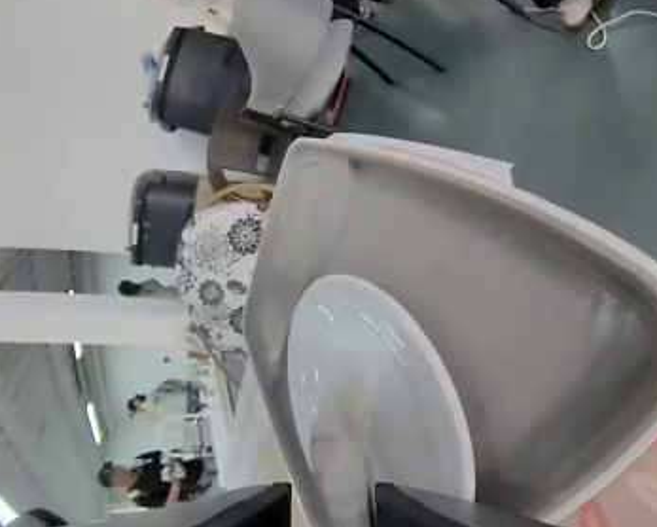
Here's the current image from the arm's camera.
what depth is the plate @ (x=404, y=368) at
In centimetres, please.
10.8 cm
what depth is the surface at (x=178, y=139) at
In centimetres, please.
196.2 cm
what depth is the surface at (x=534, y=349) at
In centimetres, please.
8.1 cm
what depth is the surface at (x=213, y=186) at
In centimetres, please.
146.4 cm
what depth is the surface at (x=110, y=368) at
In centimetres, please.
420.7 cm
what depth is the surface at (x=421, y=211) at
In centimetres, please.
13.7 cm
